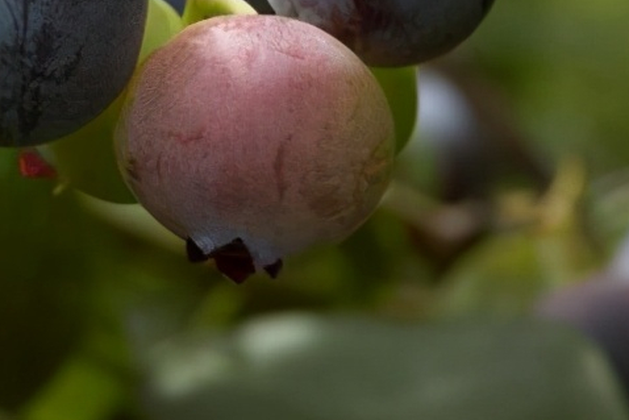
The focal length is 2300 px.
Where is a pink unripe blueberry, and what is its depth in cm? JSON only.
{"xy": [257, 140], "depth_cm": 10.7}
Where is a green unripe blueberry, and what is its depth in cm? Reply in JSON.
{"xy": [96, 134], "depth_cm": 11.8}
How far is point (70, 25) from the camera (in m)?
0.106
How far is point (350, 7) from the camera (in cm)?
11.3
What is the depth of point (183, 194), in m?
0.108
